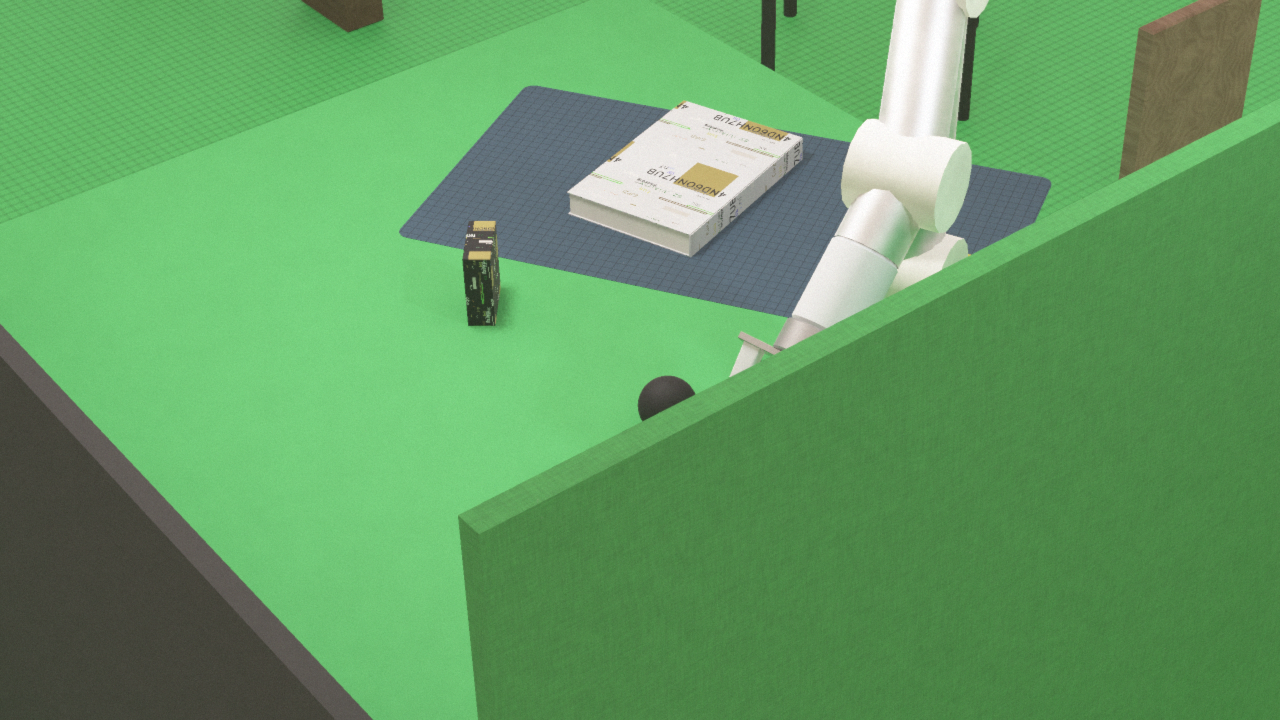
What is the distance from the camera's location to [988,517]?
144.2 centimetres

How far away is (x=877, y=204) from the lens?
167.1 cm

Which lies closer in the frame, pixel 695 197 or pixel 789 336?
pixel 789 336

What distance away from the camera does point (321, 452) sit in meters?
1.989

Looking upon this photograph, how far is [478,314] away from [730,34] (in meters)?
2.371

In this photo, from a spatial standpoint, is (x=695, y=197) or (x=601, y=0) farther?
(x=601, y=0)

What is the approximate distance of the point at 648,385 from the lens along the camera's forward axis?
1.978m

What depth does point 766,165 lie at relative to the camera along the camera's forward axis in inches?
91.55

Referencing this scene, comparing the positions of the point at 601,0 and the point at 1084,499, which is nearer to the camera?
the point at 1084,499

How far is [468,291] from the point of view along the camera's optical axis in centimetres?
212.0

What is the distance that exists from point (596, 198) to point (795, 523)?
1027 mm

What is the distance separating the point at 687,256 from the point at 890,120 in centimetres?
57.6

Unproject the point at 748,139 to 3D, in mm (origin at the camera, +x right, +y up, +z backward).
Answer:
(122, 247, -2370)

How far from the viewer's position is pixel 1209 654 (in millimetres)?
1776

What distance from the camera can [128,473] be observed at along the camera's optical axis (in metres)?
1.655

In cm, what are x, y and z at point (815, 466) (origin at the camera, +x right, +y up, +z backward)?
(10.7, -6.5, -128.4)

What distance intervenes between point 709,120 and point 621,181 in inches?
6.34

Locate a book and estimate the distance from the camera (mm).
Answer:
[685,177], 2309 mm
